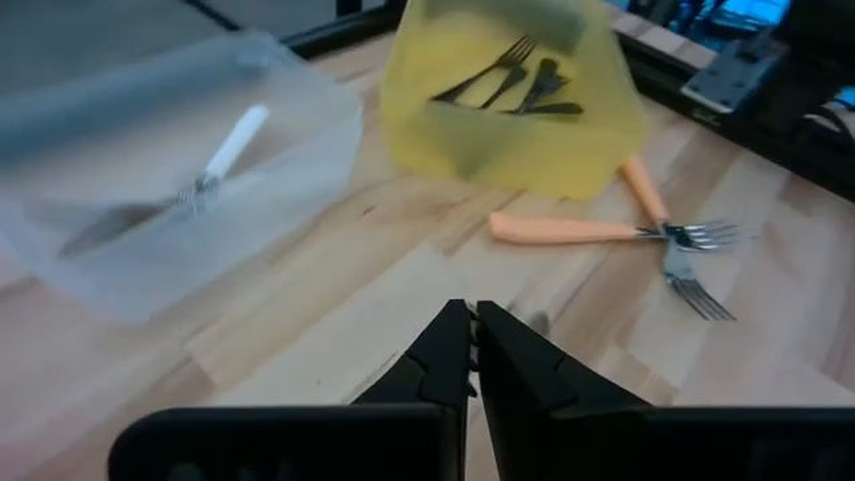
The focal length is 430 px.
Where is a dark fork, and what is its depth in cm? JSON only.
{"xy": [512, 59], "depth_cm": 45.5}
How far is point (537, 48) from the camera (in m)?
0.470
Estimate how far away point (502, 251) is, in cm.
29.4
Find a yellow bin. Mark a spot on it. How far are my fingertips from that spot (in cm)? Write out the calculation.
Where the fingertips would meet: pixel (472, 320), depth ~ 11.0 cm
Yellow bin: pixel (553, 154), depth ~ 30.3 cm
Ahead = object depth - fingertip depth = 30.3 - 11.0 = 19.3 cm
Right of the fingertips ~ 7.5 cm
Down from the fingertips ~ -8.2 cm
Total distance = sqrt(ahead**2 + right**2 + down**2) = sqrt(19.3**2 + 7.5**2 + (-8.2)**2) = 22.3 cm
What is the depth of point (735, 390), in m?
0.250
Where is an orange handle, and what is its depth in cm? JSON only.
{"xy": [515, 229], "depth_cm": 29.5}
